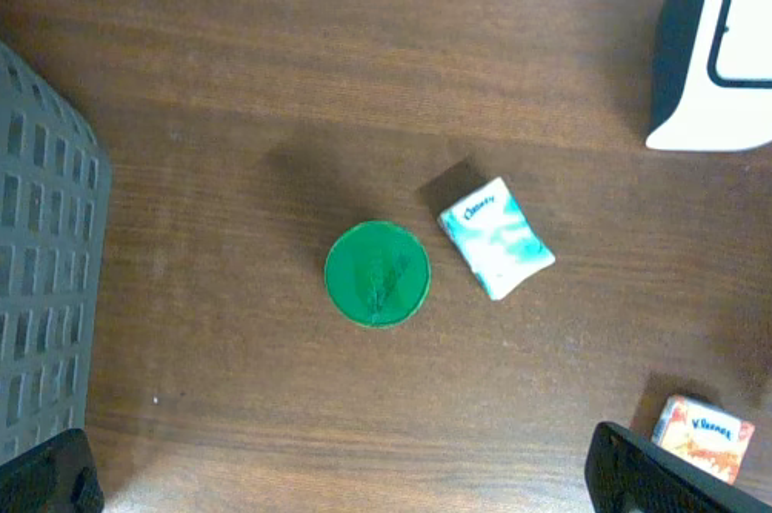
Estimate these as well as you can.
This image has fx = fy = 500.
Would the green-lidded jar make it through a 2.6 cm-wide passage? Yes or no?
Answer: no
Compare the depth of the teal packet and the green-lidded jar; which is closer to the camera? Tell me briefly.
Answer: It looks like the green-lidded jar is nearer.
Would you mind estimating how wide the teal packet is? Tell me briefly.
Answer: About 5.1 cm.
